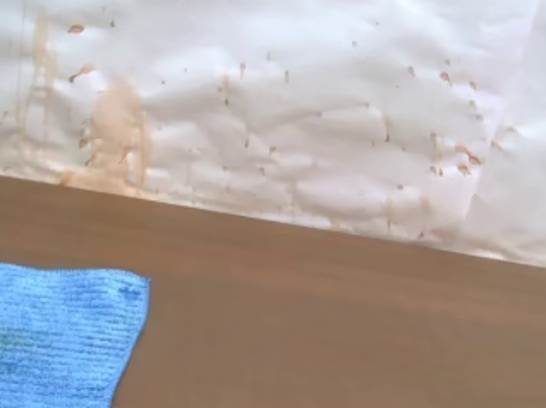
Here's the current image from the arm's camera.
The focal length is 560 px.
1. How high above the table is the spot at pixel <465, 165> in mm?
100 mm
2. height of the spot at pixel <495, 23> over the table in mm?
241 mm
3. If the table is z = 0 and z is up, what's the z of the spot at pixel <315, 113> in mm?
122 mm
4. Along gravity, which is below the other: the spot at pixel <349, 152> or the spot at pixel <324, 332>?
The spot at pixel <324, 332>
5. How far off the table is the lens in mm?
248 mm
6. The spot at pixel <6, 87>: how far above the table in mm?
91 mm
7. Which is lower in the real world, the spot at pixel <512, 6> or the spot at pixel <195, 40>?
The spot at pixel <195, 40>
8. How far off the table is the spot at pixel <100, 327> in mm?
0 mm
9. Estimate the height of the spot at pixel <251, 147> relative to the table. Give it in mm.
75 mm
